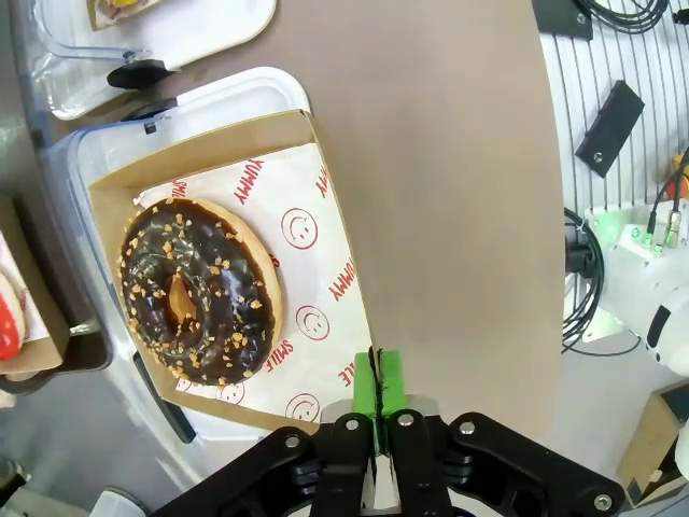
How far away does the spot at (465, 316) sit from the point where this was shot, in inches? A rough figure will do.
18 in.
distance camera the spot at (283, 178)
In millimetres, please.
149 mm.
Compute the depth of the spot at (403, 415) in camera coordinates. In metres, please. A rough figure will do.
0.11 m.
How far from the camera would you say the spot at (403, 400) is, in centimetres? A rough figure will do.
12 cm.
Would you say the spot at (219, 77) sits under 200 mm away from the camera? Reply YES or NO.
NO.
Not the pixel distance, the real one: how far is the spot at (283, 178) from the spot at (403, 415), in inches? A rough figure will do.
4 in.
